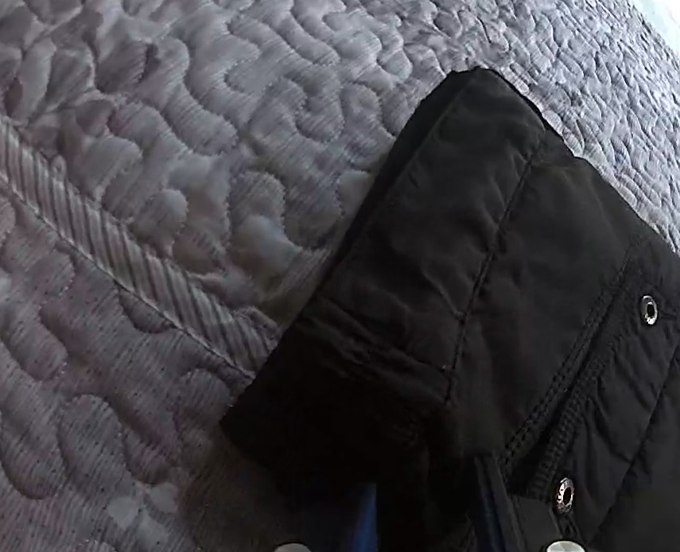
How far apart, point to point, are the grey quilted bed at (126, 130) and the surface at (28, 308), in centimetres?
7.0 centimeters
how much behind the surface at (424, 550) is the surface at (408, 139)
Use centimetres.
3.4 centimeters
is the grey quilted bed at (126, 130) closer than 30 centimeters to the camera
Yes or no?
yes
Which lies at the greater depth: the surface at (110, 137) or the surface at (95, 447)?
the surface at (110, 137)
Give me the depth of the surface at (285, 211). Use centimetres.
16.9 centimeters
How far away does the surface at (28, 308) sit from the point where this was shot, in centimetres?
13.3 centimeters
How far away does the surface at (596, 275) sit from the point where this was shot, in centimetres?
15.7 centimeters
